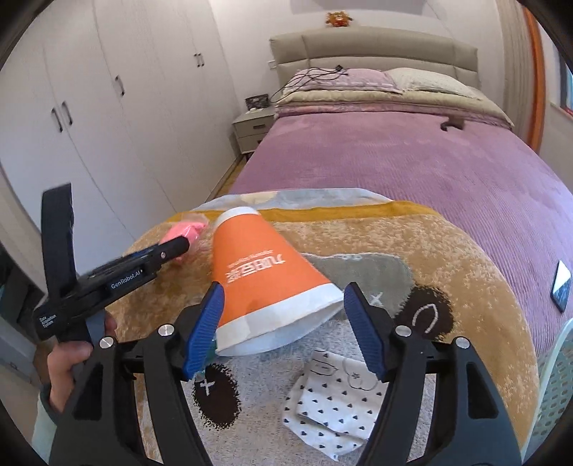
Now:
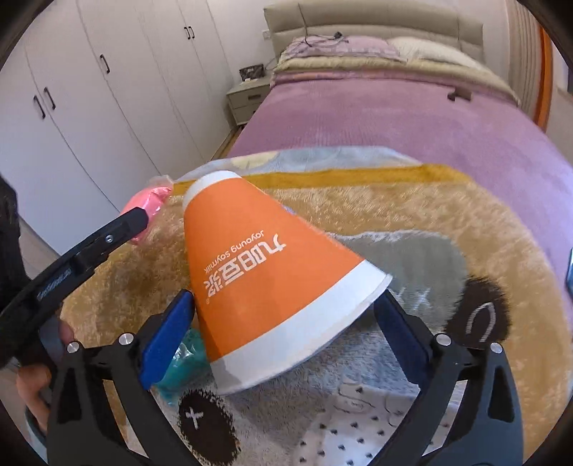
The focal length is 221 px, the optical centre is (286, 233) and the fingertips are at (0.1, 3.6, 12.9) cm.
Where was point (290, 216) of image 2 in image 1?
[284, 242]
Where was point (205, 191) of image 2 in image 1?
[229, 220]
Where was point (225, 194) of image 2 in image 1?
[243, 222]
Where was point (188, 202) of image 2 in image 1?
[216, 228]
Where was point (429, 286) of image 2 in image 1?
[382, 291]
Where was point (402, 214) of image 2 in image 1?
[365, 241]
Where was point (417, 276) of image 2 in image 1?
[373, 284]
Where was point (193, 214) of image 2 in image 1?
[219, 237]
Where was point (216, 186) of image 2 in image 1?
[237, 217]
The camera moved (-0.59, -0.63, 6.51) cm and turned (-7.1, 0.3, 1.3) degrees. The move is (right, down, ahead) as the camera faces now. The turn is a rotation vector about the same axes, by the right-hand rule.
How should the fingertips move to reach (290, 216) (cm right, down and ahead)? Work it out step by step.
In image 1: (284, 242)
Lens distortion: small
Corrected for the turn = (284, 242) rotated by (7.1, -0.3, -1.3) degrees = (283, 215)
Shift in x = 283 − 290 = -7 px, too small to triangulate
Estimated depth ≈ 11.1 cm
Right of the camera = (x − centre x) × depth ÷ focal length = (290 − 286) × 11.1 ÷ 221 = 0.2 cm
Down from the camera = (y − centre y) × depth ÷ focal length = (216 − 233) × 11.1 ÷ 221 = -0.9 cm
From the fingertips = (right, down, depth) − fingertips = (0.2, -0.9, 11.1) − (0.1, 3.6, 12.9) = (0.1, -4.5, -1.8) cm
Between the fingers? no
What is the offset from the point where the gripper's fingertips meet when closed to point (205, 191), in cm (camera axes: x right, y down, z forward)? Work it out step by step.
In image 1: (229, 220)
Lens distortion: too large to triangulate
Estimated depth ≈ 12.3 cm
Right of the camera ≈ -4.8 cm
Down from the camera ≈ -2.5 cm
From the fingertips = (right, down, depth) − fingertips = (-4.8, -2.5, 12.3) − (0.1, 3.6, 12.9) = (-4.9, -6.1, -0.6) cm
Between the fingers? no
